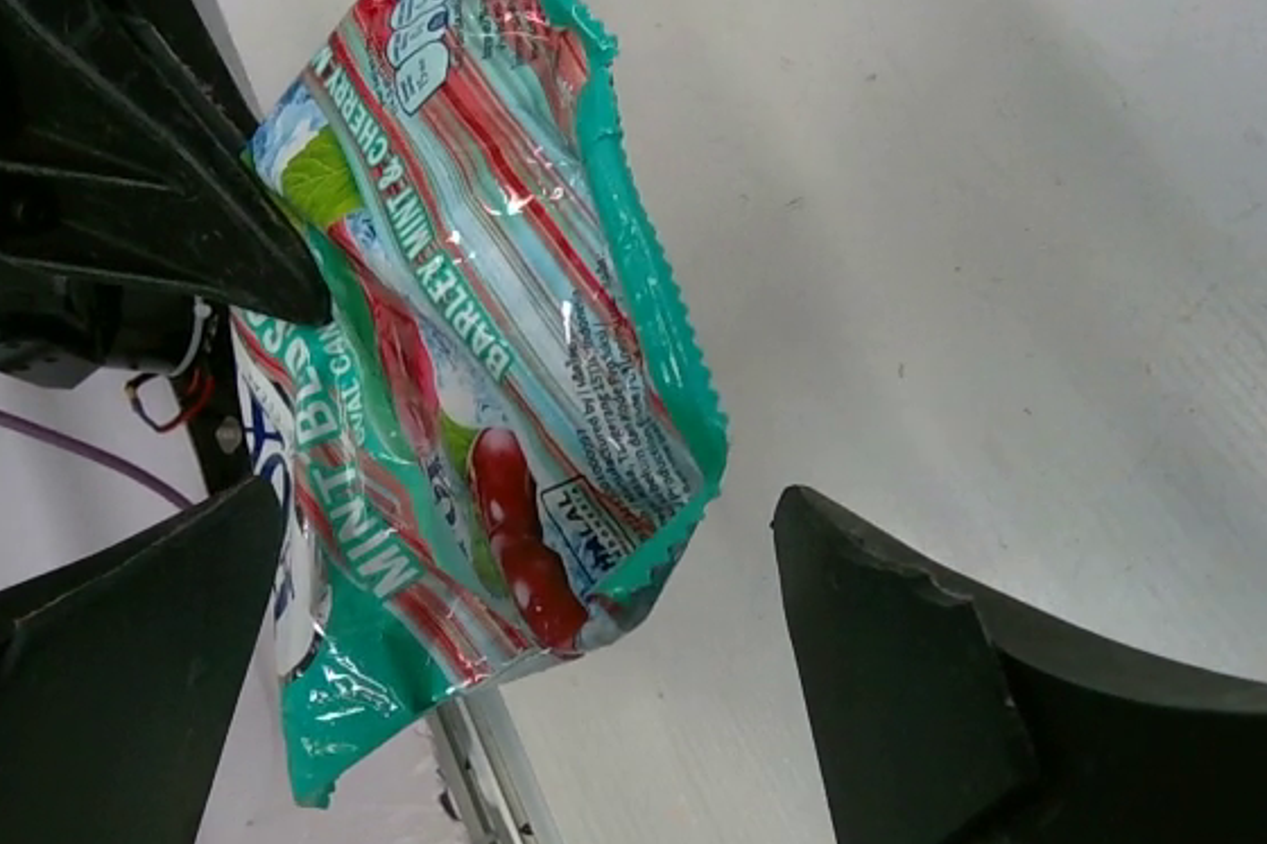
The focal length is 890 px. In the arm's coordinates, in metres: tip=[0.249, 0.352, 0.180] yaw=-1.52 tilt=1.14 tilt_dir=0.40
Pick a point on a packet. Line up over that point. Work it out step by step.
Packet: at (489, 449)
Spot straight below the gripper: (526, 505)
Offset right in the picture ≈ 0.004 m
Offset up in the picture ≈ 0.008 m
Picture right, in the arm's axes = (cos(yaw), sin(yaw)) = (cos(-1.52), sin(-1.52)) = (0.051, -0.999)
Picture up, in the arm's axes = (-sin(yaw), cos(yaw)) = (0.999, 0.051)
Move = offset right * picture right + offset up * picture up = 0.004 * (0.051, -0.999) + 0.008 * (0.999, 0.051) = (0.008, -0.004) m
Goal = tip + move = (0.249, 0.352) + (0.008, -0.004) = (0.257, 0.348) m
Distance to move = sqrt(0.008^2 + (-0.004)^2) = 0.009 m
Lined up already (within 0.02 m)? 0.009 < 0.02, so yes
